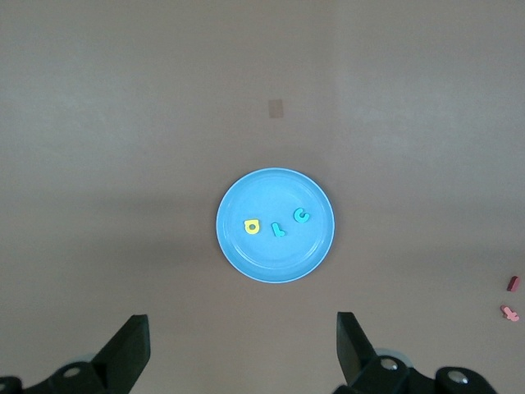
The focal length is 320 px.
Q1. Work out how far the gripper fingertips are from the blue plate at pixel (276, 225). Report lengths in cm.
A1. It's 38.7 centimeters.

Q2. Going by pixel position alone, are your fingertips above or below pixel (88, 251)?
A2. In the frame, the fingertips are below pixel (88, 251).

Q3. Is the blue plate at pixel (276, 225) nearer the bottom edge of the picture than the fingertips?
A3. No.

